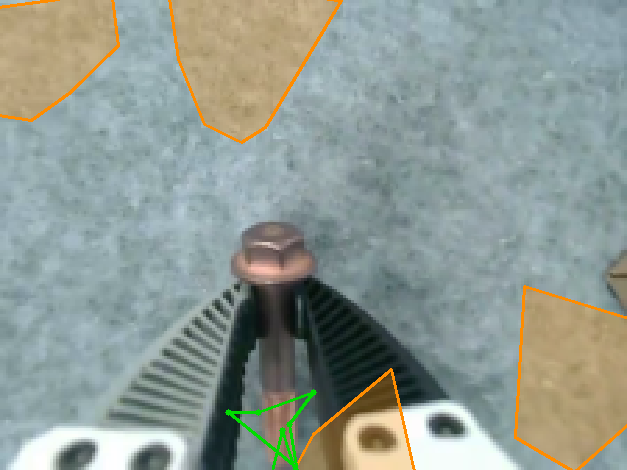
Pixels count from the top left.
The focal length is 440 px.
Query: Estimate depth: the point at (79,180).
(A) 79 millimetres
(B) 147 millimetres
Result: (B) 147 millimetres
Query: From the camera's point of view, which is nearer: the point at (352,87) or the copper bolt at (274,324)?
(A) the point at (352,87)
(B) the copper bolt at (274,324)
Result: (B) the copper bolt at (274,324)
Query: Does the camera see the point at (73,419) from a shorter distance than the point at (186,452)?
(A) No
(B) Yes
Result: (A) No
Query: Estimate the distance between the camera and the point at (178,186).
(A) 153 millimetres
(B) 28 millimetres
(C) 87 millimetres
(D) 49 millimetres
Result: (A) 153 millimetres
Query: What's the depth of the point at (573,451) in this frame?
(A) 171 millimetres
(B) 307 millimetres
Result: (A) 171 millimetres
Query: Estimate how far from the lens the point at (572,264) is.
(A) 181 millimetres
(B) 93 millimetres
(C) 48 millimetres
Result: (A) 181 millimetres
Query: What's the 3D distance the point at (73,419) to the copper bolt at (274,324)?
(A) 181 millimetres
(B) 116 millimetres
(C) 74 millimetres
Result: (C) 74 millimetres
